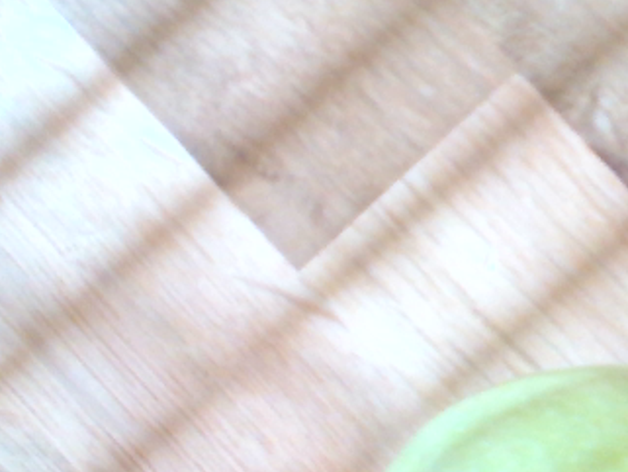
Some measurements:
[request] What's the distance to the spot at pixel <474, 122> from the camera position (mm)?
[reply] 194 millimeters
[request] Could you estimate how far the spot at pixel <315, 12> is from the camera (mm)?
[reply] 195 millimeters
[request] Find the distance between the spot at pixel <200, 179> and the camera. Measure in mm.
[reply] 199 millimeters
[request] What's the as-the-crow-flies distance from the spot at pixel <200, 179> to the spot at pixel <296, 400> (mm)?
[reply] 40 millimeters
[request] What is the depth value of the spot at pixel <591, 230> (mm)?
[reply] 194 millimeters
